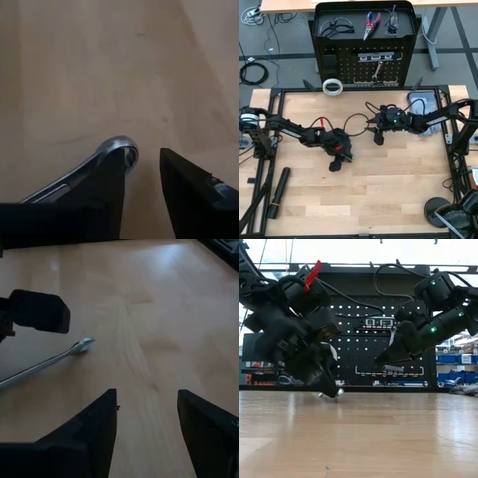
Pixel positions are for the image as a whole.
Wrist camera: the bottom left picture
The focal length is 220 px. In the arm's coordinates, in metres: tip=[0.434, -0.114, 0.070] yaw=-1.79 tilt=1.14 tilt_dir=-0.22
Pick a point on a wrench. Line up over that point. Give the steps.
Wrench: pixel (15, 380)
Going straight down, the gripper lands at: (140, 454)
Offset right in the picture ~ -0.118 m
Offset up in the picture ~ 0.068 m
Picture right, in the arm's axes = (cos(yaw), sin(yaw)) = (cos(-1.79), sin(-1.79)) = (-0.217, -0.976)
Picture up, in the arm's axes = (-sin(yaw), cos(yaw)) = (0.976, -0.217)
Move = offset right * picture right + offset up * picture up = -0.118 * (-0.217, -0.976) + 0.068 * (0.976, -0.217) = (0.092, 0.100) m
New position = tip + move = (0.434, -0.114) + (0.092, 0.100) = (0.526, -0.014) m
Distance to move = sqrt(0.092**2 + 0.100**2) = 0.136 m
Lined up before moving (within 0.02 m)? 0.136 >= 0.02, so no
